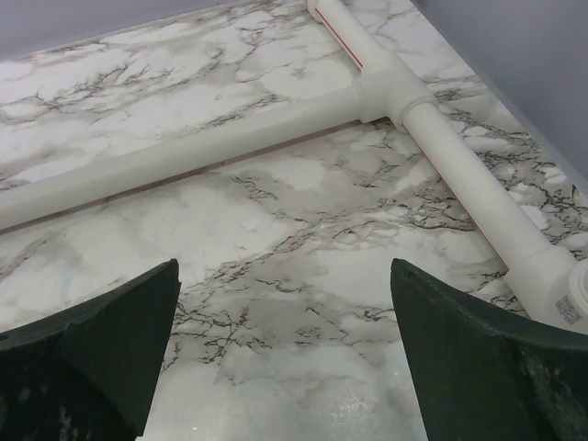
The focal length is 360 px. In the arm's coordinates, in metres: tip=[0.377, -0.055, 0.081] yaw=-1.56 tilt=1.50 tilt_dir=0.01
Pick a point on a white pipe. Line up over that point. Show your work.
White pipe: at (184, 152)
Where the gripper would land: (301, 328)
Gap right in the picture ≈ -0.080 m
Gap up in the picture ≈ 0.125 m
Picture right, in the arm's axes = (cos(yaw), sin(yaw)) = (cos(-1.56), sin(-1.56)) = (0.011, -1.000)
Picture up, in the arm's axes = (-sin(yaw), cos(yaw)) = (1.000, 0.011)
Move = gap right × picture right + gap up × picture up = -0.080 × (0.011, -1.000) + 0.125 × (1.000, 0.011) = (0.124, 0.081) m
New position = tip + move = (0.377, -0.055) + (0.124, 0.081) = (0.501, 0.026) m
Distance to move = √(0.124² + 0.081²) = 0.148 m
Lined up before the move (within 0.02 m)? 0.148 ≥ 0.02, so no
